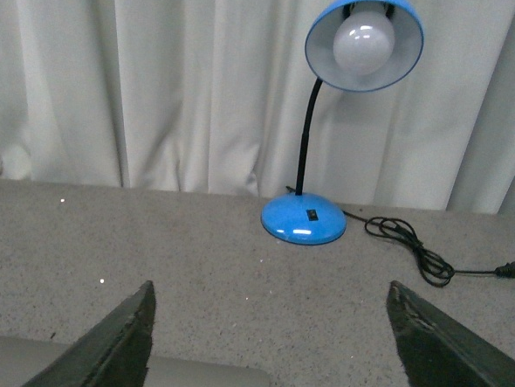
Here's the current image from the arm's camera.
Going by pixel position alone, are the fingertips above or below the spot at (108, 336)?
The fingertips appear above the spot at (108, 336) in the camera image.
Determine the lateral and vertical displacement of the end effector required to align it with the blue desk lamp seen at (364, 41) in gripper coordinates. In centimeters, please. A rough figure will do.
To line the gripper up with the blue desk lamp seen at (364, 41) in its own frame, it should move 12 centimeters right and 4 centimeters up.
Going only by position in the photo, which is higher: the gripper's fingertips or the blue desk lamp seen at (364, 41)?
In the photo, the blue desk lamp seen at (364, 41) appears higher than the gripper's fingertips.
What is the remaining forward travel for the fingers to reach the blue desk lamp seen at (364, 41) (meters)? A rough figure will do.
0.31 meters along the approach axis.
